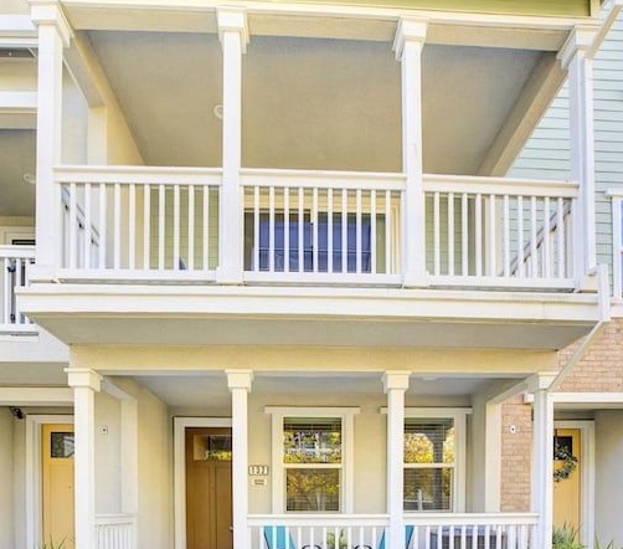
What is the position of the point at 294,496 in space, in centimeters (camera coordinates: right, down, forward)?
(-22, 286, 823)

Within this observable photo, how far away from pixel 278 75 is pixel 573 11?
9.20 ft

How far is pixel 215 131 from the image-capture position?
24.9 ft

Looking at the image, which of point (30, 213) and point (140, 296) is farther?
point (30, 213)

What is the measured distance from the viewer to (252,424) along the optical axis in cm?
828

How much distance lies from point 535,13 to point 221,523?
7.15 meters

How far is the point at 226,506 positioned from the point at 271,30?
6141 millimetres

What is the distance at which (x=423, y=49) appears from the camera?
6315 mm

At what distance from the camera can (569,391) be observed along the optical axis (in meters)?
8.21

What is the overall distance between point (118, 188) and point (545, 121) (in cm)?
615

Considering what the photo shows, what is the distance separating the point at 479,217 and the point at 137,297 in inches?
120

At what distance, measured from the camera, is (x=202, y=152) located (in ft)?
26.3

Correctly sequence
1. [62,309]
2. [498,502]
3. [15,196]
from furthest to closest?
1. [15,196]
2. [498,502]
3. [62,309]

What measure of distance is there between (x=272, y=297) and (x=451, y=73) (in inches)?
123

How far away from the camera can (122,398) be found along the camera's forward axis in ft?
22.4

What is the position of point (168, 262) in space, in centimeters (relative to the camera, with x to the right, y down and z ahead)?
(-180, -15, 811)

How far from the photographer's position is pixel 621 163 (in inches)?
350

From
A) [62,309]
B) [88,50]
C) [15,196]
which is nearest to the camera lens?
[62,309]

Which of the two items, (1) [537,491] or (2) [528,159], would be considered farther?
(2) [528,159]

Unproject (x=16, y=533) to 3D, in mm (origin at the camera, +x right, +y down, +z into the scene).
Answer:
(-3943, 3461, 8479)

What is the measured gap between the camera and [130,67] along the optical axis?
6444 mm

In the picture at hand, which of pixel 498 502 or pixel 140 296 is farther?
pixel 498 502

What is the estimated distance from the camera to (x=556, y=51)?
240 inches
